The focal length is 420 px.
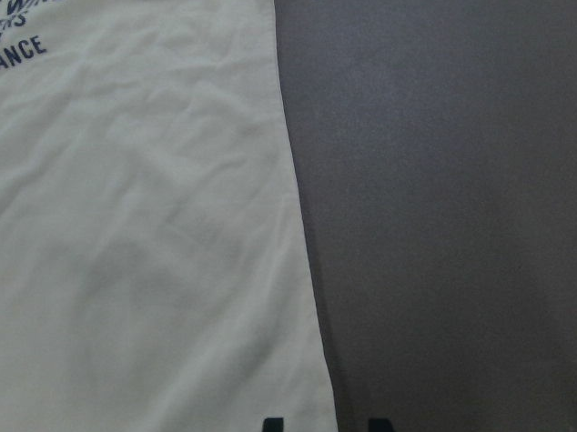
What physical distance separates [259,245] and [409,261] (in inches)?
2.58

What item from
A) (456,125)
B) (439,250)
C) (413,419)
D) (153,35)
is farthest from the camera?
(153,35)

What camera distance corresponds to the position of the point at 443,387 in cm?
16.3

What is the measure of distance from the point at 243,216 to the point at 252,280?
30 mm

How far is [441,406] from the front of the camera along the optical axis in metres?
0.161

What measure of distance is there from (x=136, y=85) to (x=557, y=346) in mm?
227

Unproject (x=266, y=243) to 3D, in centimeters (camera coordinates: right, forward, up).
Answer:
(-1.0, 18.4, -1.2)

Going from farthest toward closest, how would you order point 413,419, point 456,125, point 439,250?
point 456,125
point 439,250
point 413,419

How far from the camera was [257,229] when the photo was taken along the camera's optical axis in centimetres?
18.7

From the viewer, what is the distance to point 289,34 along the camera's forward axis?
230 millimetres

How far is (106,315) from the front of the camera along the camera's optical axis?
17.4cm

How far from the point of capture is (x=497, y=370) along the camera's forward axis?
165 mm

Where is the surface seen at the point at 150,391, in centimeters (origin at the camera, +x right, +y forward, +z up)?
(-5.3, 16.3, -6.8)

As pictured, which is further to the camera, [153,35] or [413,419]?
[153,35]

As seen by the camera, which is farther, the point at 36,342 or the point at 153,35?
the point at 153,35

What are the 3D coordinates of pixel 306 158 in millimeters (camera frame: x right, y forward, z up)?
(8, 201, 27)

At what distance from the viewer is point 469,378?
164 millimetres

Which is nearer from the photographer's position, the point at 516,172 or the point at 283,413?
the point at 283,413

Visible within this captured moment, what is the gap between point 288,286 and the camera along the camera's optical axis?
0.581 feet

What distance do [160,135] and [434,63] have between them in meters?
0.146

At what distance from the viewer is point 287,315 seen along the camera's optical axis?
17.2 centimetres

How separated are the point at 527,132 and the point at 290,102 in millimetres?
117

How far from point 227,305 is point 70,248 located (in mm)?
75
